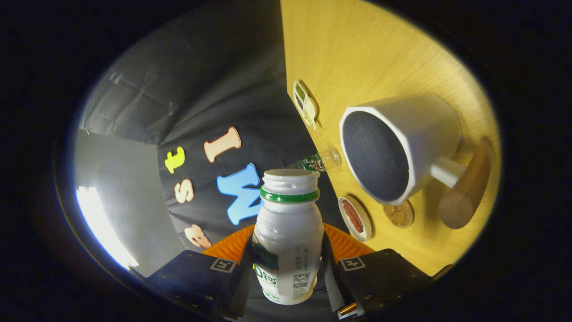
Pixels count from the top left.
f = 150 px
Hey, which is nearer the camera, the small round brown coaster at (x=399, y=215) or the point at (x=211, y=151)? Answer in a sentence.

The small round brown coaster at (x=399, y=215) is in front.

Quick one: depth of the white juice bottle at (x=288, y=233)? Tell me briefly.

Somewhere near 8.9 cm.

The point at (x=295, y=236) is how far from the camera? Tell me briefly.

Looks like 8.8 cm.

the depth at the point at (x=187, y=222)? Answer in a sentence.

It's roughly 86.4 cm from the lens.

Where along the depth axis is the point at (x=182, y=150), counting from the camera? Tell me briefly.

Close to 96.8 cm.

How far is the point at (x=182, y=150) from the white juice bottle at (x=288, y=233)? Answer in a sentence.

That's roughly 126.5 cm.

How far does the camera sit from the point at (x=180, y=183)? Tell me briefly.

92.7 cm or so.

